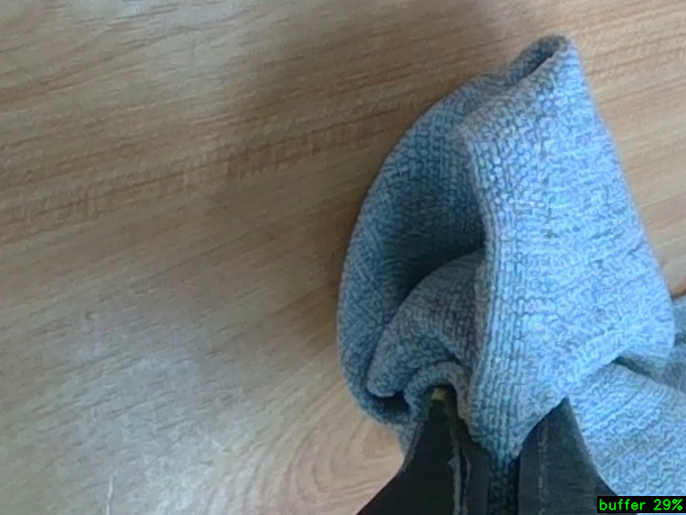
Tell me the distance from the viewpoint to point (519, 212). 12.4 cm
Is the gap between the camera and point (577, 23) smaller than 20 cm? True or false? true
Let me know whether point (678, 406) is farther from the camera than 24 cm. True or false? false
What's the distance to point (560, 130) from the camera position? 12.8 cm
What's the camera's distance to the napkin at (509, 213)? 12.3 cm
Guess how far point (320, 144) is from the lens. 13.5 cm
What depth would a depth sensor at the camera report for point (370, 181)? 14.4 cm
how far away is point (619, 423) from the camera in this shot 15.5 cm
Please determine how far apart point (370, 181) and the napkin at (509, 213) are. 2.7 cm
